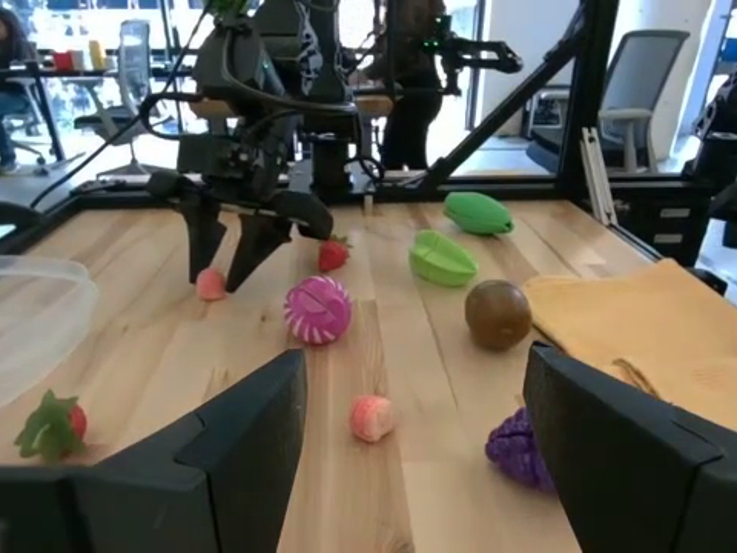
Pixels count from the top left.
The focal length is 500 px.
1. From the camera's view, to sweep the red toy strawberry seen at (51,437) away from the gripper, do you sweep to the left?
Yes
2. If a sideways scanning beam hits the red toy strawberry seen at (51,437) after the pink striped ball seen at (318,300), is it travelling toward the left or right?
Left
